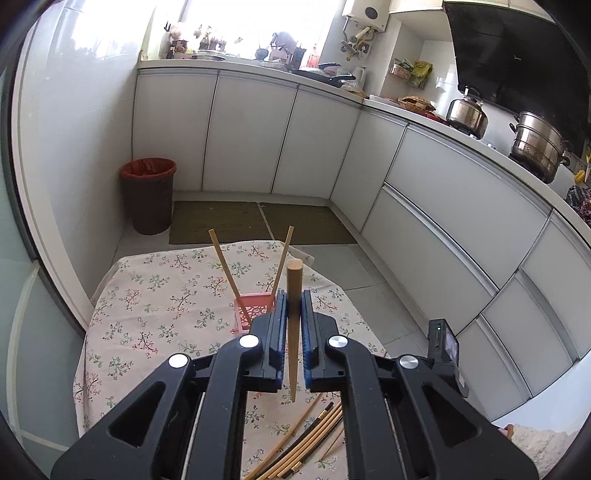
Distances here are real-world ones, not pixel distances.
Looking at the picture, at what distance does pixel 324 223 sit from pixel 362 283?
1.591 ft

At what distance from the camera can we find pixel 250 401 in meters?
0.305

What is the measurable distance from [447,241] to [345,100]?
904 millimetres

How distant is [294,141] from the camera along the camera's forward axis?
115.1 cm

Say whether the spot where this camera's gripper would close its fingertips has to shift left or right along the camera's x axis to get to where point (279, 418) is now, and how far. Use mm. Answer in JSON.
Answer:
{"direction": "left", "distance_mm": 26}

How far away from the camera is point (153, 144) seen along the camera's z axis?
88.6 cm

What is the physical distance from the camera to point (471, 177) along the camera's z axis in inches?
23.69

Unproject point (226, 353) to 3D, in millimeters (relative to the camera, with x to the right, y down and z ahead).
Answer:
(-23, 38, 69)

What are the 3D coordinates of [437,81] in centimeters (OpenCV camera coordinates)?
(100.8, -114.2, 106.8)

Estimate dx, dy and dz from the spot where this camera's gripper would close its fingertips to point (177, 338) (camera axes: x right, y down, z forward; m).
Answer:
(-0.220, 0.145, 0.228)

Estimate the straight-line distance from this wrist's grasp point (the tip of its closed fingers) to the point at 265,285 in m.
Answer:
0.405

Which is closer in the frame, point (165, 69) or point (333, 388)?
point (333, 388)

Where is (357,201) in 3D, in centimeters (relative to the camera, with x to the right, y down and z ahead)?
(34.4, -22.4, 122.4)

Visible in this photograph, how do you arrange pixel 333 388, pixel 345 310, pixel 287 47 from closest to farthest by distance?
pixel 333 388 → pixel 345 310 → pixel 287 47

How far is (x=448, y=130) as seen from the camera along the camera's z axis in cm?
63.8

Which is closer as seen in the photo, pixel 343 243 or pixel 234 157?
pixel 234 157

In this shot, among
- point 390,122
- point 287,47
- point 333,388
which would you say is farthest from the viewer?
point 287,47

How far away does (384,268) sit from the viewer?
108.8 cm

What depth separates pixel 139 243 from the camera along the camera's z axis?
2.767 ft

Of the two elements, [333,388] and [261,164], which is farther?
[261,164]

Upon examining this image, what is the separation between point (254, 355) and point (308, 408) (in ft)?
1.142

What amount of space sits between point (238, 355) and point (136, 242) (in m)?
1.039

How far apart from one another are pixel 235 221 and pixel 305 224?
1.309ft

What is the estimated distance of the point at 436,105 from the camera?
113.9 cm

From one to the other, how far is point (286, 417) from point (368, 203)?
1.054 m

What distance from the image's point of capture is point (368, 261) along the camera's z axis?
1.180 meters

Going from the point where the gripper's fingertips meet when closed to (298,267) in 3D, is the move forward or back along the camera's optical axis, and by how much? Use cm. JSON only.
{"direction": "back", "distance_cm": 2.4}
